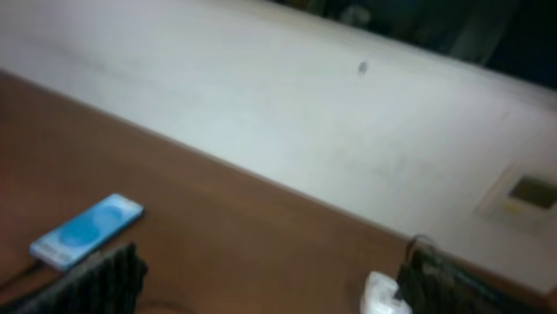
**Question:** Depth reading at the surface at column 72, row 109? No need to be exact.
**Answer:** 77 centimeters

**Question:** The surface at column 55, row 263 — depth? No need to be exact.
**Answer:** 40 centimeters

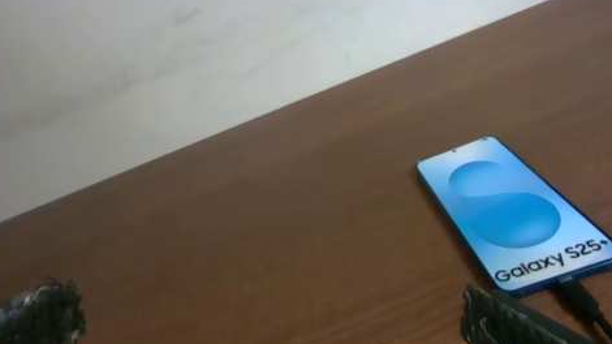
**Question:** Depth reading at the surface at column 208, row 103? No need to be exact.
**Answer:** 61 centimeters

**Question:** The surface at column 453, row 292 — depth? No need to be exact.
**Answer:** 29 centimeters

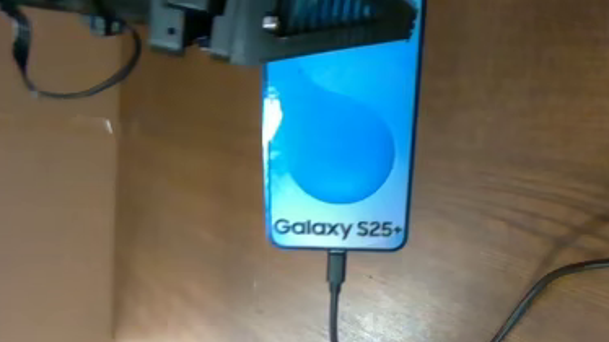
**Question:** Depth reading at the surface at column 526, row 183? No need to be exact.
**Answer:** 30 centimeters

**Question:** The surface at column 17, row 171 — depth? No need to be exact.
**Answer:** 87 centimeters

